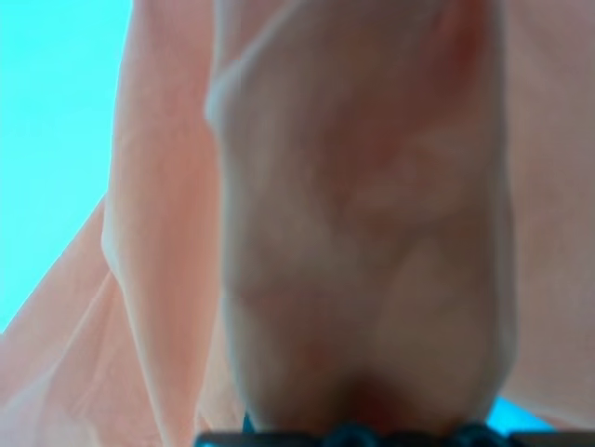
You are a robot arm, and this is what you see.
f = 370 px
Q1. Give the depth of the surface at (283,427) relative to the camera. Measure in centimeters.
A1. About 11 cm.

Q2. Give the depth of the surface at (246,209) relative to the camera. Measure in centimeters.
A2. About 13 cm.

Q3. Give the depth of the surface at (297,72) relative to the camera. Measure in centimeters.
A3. About 11 cm.

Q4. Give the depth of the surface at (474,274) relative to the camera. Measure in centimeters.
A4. About 12 cm.

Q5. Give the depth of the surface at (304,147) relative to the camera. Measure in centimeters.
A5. About 12 cm.

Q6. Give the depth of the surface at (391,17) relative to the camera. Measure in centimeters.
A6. About 12 cm.

